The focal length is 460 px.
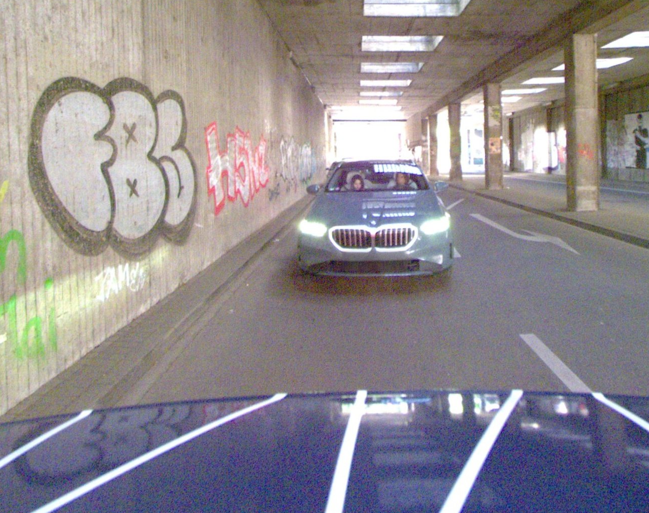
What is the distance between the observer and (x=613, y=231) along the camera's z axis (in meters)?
8.31

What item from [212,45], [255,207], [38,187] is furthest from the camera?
[255,207]

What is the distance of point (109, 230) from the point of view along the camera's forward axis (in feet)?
13.5

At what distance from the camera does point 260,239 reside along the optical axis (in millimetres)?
9529

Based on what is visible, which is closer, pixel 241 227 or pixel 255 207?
pixel 241 227

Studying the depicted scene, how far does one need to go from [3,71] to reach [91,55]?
0.97 metres

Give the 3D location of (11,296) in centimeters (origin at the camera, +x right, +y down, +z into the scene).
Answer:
(-188, 21, 307)

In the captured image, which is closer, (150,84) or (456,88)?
(150,84)

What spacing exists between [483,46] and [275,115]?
6.48m

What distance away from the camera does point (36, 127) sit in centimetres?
311

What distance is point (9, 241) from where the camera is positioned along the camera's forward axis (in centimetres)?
300

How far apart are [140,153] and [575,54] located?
9.53 metres

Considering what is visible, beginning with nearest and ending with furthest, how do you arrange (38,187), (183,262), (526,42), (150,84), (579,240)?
(38,187) < (150,84) < (183,262) < (579,240) < (526,42)

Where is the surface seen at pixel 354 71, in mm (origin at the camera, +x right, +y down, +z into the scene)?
(1147, -7078, 16631)

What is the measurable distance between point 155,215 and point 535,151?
33.7m

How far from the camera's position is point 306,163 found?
18.3 meters

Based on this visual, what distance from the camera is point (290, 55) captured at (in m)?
13.8

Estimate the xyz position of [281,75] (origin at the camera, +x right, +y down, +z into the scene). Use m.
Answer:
(-1.23, -5.09, 12.41)

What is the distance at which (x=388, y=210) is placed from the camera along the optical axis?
228 inches

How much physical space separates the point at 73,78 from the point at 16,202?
1052 millimetres

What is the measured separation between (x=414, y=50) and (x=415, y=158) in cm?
2568

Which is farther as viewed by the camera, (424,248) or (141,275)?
(424,248)

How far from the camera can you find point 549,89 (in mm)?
22088
